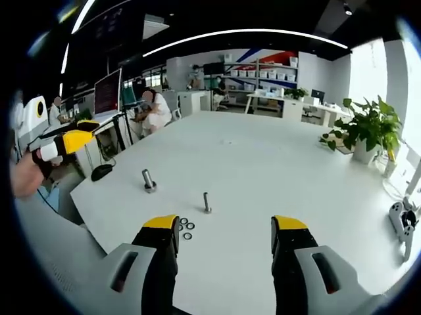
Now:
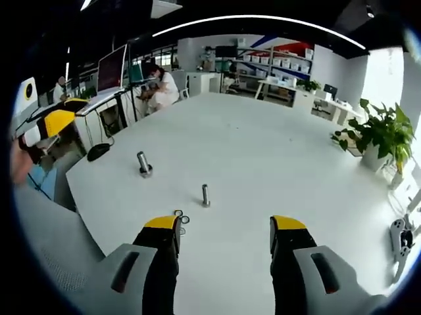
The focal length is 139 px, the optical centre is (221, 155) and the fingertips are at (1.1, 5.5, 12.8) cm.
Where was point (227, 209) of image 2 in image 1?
[227, 213]
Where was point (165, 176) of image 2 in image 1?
[168, 189]
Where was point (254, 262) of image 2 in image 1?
[255, 263]
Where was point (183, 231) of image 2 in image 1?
[189, 236]
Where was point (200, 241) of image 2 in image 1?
[206, 244]
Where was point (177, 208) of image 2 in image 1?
[182, 216]
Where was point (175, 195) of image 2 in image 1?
[179, 205]
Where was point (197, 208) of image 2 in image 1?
[199, 215]
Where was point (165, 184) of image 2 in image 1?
[169, 197]
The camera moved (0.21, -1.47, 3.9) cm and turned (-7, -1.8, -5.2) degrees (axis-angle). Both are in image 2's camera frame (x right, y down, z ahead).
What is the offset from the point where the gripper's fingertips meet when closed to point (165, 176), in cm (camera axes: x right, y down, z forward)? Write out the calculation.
In image 1: (168, 189)
Lens distortion: small
Without the rotation = (168, 189) rotated by (7, 1.8, 5.2) degrees = (172, 167)
Shift in y = 167 - 176 = -9 px, too small to triangulate
Depth by eye ≈ 33.3 cm
Right of the camera ≈ -14.5 cm
Down from the camera ≈ 5.4 cm
Offset = (right, down, depth) - fingertips = (-14.5, 5.4, 33.3) - (1.1, 5.5, 12.8) = (-15.6, -0.1, 20.5) cm
Between the fingers? no
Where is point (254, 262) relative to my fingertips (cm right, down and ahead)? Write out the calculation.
In image 1: (255, 263)
Lens distortion: too large to triangulate
Depth by eye ≈ 18.0 cm
Right of the camera ≈ 5.6 cm
Down from the camera ≈ 18.2 cm
Offset = (right, down, depth) - fingertips = (5.6, 18.2, 18.0) - (1.1, 5.5, 12.8) = (4.5, 12.7, 5.2) cm
Between the fingers? no
